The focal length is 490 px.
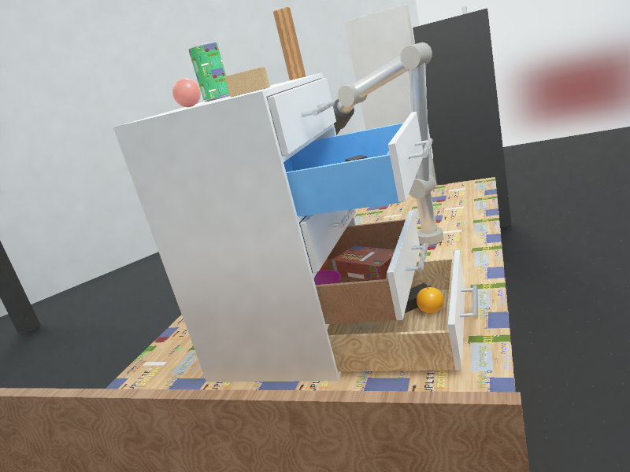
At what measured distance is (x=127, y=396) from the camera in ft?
2.301

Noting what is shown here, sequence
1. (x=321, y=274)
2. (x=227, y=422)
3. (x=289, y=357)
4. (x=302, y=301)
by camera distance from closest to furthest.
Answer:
(x=227, y=422) → (x=302, y=301) → (x=289, y=357) → (x=321, y=274)

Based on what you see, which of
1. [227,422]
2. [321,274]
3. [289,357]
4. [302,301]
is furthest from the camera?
[321,274]

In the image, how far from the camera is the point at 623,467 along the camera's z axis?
4.527ft

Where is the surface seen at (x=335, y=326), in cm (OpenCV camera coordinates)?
(4.9, 21.8, 118.1)

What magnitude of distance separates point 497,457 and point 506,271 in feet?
7.279

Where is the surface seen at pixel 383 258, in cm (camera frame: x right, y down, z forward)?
(15.5, 5.0, 109.7)

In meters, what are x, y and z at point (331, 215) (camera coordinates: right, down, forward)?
(0.034, -0.043, 1.036)

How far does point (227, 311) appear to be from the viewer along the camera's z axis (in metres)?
1.011

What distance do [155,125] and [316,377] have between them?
23.16 inches

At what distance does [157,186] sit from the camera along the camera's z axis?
944mm

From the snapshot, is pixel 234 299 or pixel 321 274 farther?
pixel 321 274

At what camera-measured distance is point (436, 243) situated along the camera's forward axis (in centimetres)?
153.0

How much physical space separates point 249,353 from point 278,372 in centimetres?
7.4

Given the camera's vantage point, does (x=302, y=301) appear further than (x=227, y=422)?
Yes

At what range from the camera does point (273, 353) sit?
1019 mm

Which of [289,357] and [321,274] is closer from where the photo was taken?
[289,357]

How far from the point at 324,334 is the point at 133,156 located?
50.5 centimetres

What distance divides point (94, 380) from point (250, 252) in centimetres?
204.6

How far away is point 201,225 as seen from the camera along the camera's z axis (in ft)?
3.110

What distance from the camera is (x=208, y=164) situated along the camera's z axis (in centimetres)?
89.3

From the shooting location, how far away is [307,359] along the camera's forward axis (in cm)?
99.9

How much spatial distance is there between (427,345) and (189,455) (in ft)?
1.521
